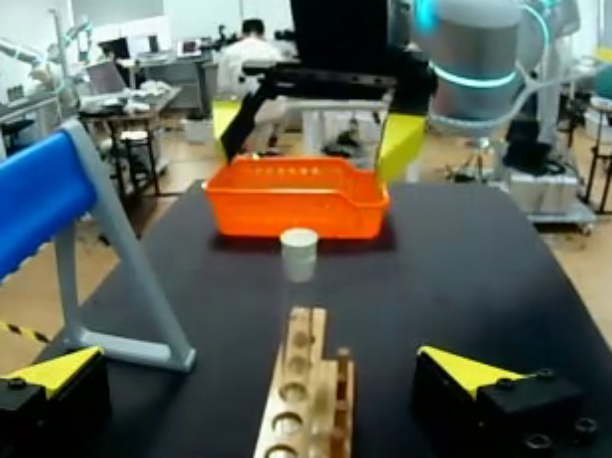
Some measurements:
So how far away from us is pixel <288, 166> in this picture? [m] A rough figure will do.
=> 0.8
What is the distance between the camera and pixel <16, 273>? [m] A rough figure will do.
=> 1.9
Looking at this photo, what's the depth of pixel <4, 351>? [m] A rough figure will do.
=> 1.4
